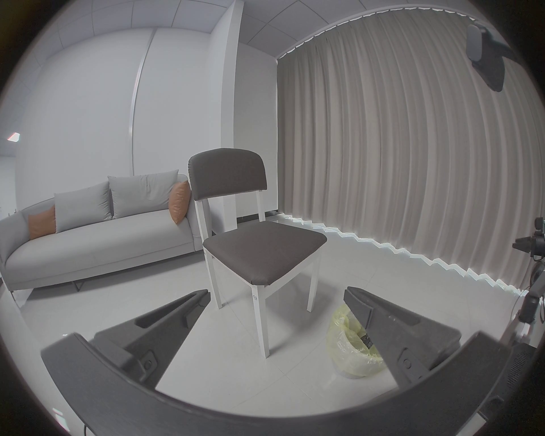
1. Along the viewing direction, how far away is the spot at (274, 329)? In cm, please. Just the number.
59.3
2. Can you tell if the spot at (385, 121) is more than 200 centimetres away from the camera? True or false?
False
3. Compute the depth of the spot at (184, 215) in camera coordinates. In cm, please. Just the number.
95.1
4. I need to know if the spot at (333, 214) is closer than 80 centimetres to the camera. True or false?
False
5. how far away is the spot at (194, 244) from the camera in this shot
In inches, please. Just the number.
41.4
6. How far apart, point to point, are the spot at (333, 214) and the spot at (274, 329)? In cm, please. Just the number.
151.6
